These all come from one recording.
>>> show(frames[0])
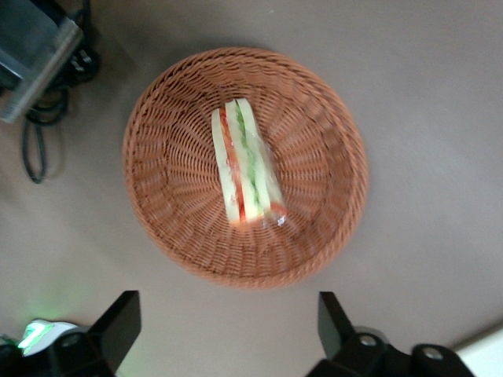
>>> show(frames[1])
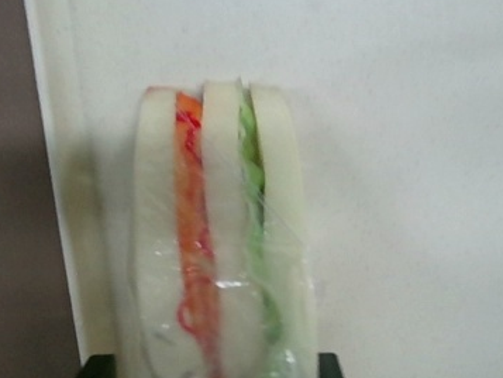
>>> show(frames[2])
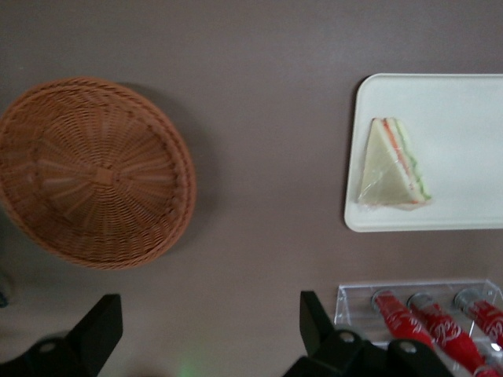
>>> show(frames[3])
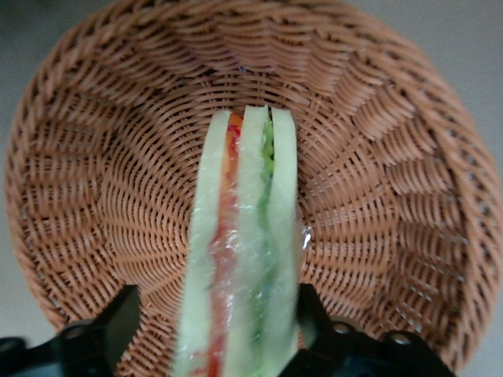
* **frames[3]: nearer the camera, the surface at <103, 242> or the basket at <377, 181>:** basket at <377, 181>
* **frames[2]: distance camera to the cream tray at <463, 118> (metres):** 0.493
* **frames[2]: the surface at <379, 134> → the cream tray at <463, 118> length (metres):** 0.138
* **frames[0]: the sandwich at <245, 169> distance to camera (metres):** 0.302
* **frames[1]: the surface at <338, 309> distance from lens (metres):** 0.211
